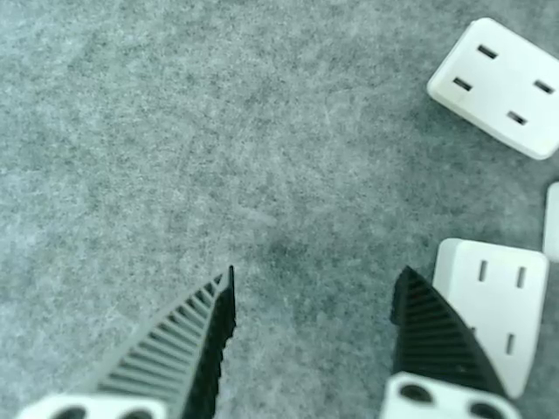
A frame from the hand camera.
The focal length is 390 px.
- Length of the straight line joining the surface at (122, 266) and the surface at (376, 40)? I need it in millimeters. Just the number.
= 135
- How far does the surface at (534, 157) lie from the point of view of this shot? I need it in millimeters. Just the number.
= 138
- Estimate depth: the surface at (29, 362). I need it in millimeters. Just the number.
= 148
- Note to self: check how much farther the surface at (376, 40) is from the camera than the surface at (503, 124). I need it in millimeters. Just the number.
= 24
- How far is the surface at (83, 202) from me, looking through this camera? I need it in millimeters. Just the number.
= 155
